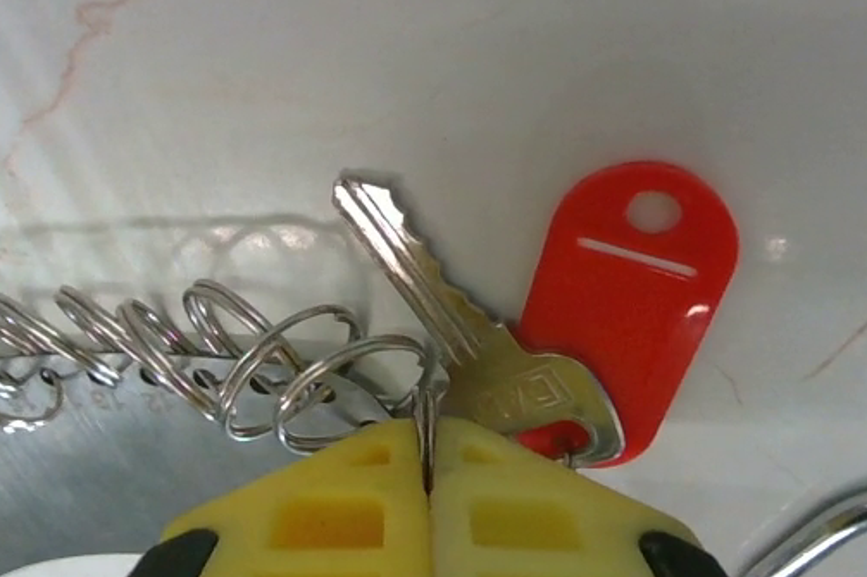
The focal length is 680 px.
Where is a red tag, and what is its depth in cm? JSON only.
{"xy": [626, 290], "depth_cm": 8.6}
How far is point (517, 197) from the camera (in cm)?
8.4
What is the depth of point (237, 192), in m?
0.092
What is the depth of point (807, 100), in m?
0.073
